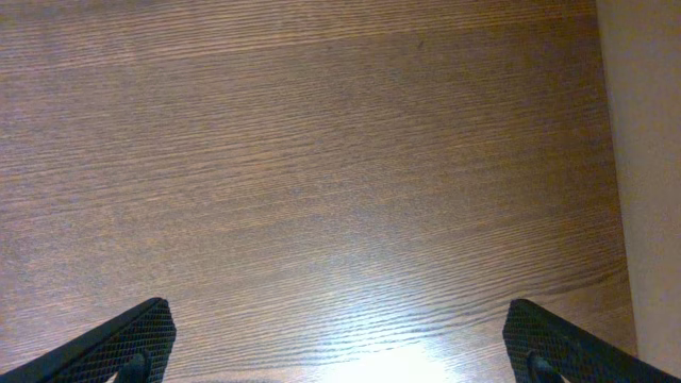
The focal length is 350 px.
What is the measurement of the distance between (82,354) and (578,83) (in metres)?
0.417

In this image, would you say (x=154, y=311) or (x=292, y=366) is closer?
(x=154, y=311)

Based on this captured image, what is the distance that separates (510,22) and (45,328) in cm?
46.4

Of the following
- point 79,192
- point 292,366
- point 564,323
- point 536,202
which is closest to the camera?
point 564,323

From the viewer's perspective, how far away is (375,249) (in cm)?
30.0

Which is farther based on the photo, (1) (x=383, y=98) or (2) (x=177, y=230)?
(1) (x=383, y=98)

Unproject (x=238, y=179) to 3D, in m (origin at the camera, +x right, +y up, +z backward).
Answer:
(-0.079, 0.009, -0.277)

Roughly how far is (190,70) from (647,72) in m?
0.396

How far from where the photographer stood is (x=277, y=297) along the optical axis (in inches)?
11.23

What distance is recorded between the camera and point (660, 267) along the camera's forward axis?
0.329 m

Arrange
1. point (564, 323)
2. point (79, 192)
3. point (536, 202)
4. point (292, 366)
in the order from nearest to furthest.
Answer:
point (564, 323)
point (79, 192)
point (292, 366)
point (536, 202)

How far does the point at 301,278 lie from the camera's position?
0.289 m

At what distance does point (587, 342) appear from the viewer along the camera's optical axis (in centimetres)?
6.7

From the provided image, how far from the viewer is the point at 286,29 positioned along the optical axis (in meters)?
0.282

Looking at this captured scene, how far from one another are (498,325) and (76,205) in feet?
1.227

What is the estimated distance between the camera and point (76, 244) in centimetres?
25.6

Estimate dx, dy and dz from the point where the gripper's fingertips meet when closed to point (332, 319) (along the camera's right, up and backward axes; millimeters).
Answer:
(-4, -76, -200)

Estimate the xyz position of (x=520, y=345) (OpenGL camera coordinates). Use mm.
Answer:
(47, -40, -87)

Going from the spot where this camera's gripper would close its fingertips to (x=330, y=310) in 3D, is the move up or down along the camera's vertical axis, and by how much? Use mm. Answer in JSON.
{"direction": "down", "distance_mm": 67}

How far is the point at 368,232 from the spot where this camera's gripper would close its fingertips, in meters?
0.206

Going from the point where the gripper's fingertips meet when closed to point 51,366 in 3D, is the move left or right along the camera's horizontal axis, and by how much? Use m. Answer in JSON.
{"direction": "left", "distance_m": 0.049}

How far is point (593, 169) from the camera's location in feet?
1.124

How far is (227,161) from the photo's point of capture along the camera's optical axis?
0.903 feet

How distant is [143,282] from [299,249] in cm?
12.3

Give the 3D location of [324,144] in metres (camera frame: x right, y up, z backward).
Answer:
(-0.011, 0.039, -0.290)

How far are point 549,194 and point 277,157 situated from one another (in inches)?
10.31

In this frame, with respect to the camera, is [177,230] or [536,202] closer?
[177,230]
